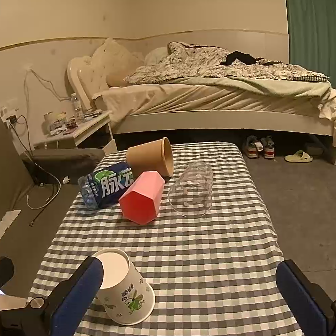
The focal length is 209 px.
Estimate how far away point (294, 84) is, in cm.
112.3
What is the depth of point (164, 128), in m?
1.450
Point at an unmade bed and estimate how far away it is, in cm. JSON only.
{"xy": [224, 87], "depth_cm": 124.0}
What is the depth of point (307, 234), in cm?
91.8
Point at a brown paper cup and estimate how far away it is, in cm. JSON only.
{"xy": [151, 157], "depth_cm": 41.1}
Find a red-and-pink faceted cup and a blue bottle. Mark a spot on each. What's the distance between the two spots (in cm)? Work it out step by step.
Red-and-pink faceted cup: pixel (141, 197), depth ≈ 31.9 cm
Blue bottle: pixel (105, 185), depth ≈ 37.0 cm
Offset across the image ≈ 8.6 cm
Depth offset = 37.0 - 31.9 = 5.1 cm
Straight-line distance = √(offset across the image² + depth offset²) = √(8.6² + 5.1²) = 10.0 cm
